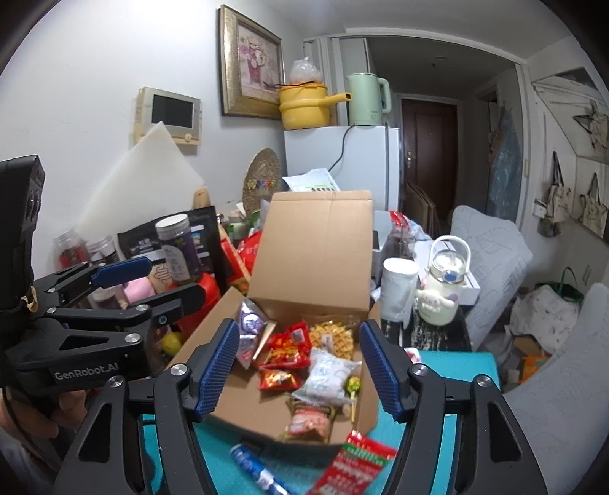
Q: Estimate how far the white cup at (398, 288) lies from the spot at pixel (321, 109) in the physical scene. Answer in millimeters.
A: 807 mm
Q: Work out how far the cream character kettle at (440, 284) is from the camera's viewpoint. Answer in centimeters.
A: 40.7 cm
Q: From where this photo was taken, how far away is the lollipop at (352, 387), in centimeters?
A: 31.6 cm
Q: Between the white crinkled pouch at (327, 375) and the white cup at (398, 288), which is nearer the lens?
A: The white crinkled pouch
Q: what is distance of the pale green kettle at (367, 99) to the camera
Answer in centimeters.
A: 76.4 cm
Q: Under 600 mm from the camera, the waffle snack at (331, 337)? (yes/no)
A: Yes
